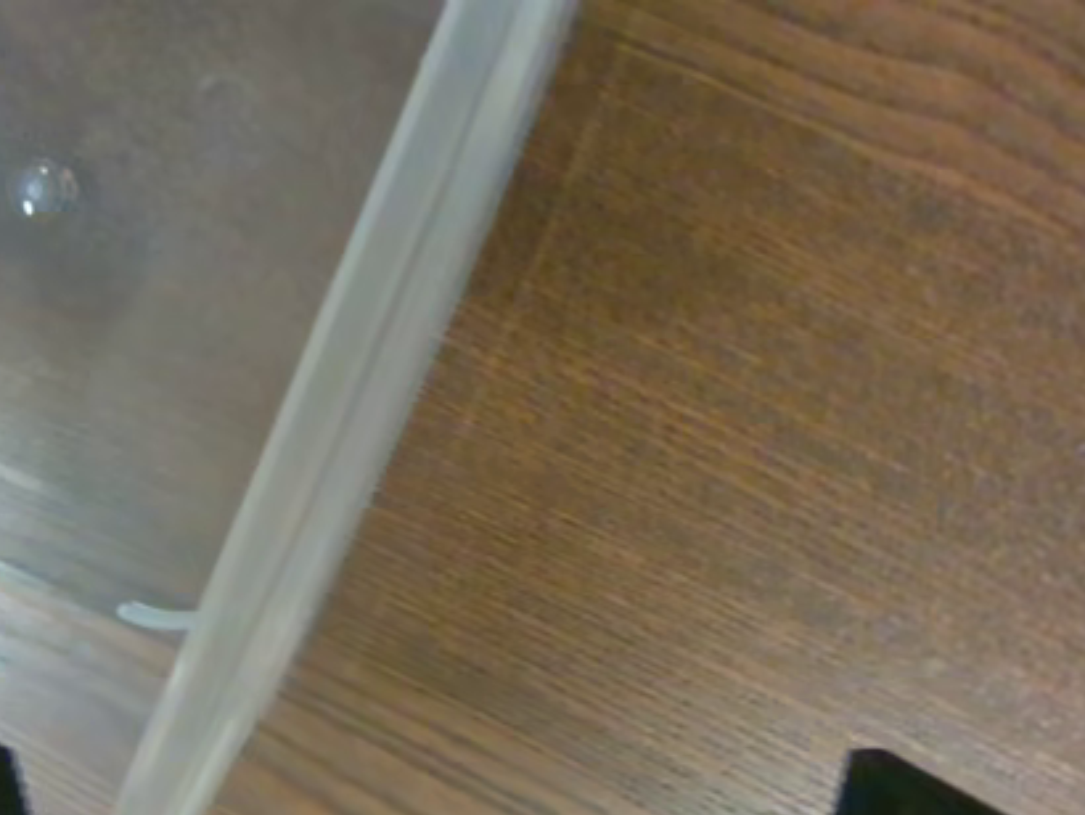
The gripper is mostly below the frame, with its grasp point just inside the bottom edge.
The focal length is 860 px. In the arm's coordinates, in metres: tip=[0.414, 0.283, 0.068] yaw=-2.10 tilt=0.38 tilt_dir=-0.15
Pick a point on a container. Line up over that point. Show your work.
Container: at (33, 250)
Going straight down, the gripper lands at: (479, 623)
Error right in the picture ≈ -0.092 m
Error up in the picture ≈ 0.075 m
Picture right, in the arm's axes = (cos(yaw), sin(yaw)) = (cos(-2.10), sin(-2.10)) = (-0.505, -0.863)
Picture up, in the arm's axes = (-sin(yaw), cos(yaw)) = (0.863, -0.505)
Move = error right × picture right + error up × picture up = -0.092 × (-0.505, -0.863) + 0.075 × (0.863, -0.505) = (0.111, 0.042) m
New position = tip + move = (0.414, 0.283) + (0.111, 0.042) = (0.525, 0.325) m
Length of the move = √(0.111² + 0.042²) = 0.119 m
Lined up before moving (within 0.02 m)? 0.119 ≥ 0.02, so no
